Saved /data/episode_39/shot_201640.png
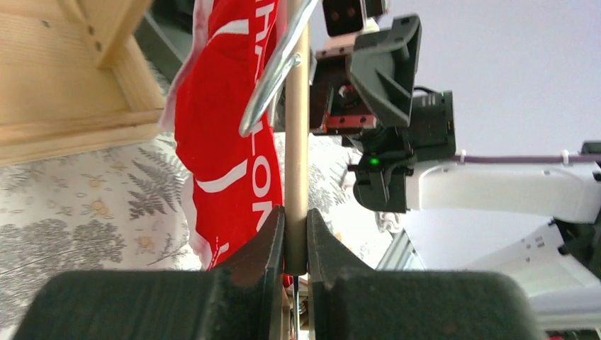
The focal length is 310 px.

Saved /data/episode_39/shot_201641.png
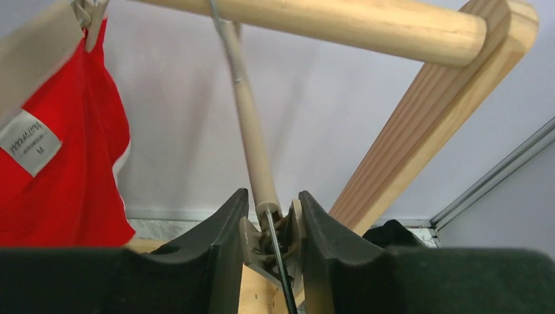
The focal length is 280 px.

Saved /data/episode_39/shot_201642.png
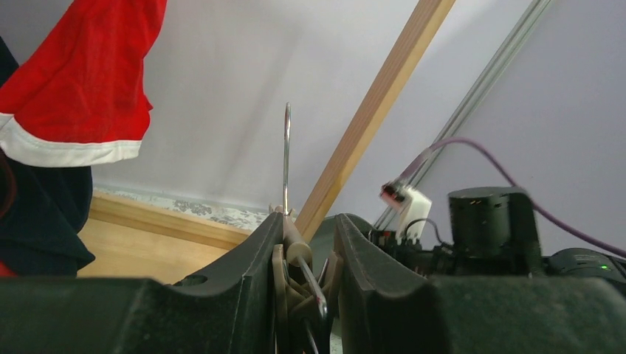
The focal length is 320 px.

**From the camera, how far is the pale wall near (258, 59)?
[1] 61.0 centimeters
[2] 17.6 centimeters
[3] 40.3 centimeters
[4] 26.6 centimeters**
1

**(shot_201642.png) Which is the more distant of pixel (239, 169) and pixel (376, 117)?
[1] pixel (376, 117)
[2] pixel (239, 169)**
2

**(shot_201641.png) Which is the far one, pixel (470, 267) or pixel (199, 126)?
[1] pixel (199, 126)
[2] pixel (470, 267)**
1

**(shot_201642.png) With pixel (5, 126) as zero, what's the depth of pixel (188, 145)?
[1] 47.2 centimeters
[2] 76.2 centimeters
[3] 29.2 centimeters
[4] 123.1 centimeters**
1

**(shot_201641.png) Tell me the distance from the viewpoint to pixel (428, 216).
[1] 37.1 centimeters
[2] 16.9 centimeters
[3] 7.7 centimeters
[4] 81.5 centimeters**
4

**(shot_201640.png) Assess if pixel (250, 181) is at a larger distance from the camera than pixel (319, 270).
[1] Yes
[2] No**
1

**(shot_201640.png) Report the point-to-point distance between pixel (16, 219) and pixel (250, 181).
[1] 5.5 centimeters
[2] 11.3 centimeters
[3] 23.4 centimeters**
3

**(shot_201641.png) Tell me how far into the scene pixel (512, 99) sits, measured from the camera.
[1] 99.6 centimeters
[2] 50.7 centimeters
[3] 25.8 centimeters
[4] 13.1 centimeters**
2

